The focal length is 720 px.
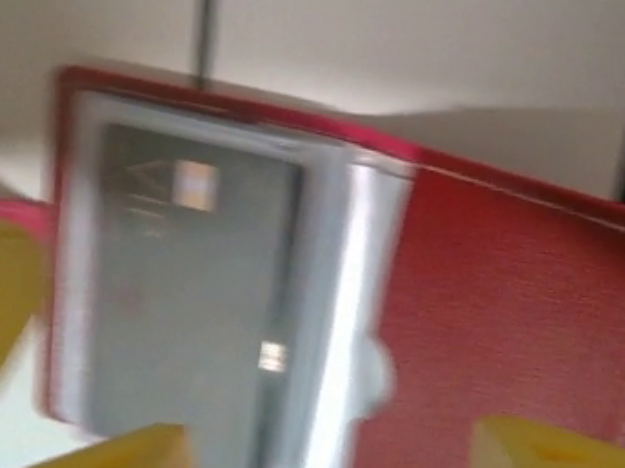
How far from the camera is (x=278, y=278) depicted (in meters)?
0.17

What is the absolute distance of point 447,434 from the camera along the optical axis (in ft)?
0.54

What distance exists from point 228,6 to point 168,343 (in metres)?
0.09

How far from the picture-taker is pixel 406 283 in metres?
0.16

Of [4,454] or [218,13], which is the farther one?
[4,454]

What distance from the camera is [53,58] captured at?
0.19 m

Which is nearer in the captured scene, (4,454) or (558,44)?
(558,44)

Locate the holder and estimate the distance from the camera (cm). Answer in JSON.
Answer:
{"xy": [516, 331], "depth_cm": 15.0}

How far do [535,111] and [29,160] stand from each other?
5.30 inches

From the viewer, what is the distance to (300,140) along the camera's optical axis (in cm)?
16.3

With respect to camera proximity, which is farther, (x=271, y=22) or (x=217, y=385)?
(x=217, y=385)

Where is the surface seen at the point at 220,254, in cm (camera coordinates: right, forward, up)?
(-2.2, 17.7, -0.5)

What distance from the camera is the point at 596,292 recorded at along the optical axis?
0.14 meters

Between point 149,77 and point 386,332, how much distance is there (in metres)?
0.09

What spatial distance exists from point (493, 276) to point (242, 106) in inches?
2.75

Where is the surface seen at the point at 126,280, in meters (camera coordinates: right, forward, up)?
(-0.049, 0.188, -0.012)

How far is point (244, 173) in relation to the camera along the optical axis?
0.17 metres

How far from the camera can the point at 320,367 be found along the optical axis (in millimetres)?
173

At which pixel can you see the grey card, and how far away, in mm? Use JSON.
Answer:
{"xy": [189, 278], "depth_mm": 181}
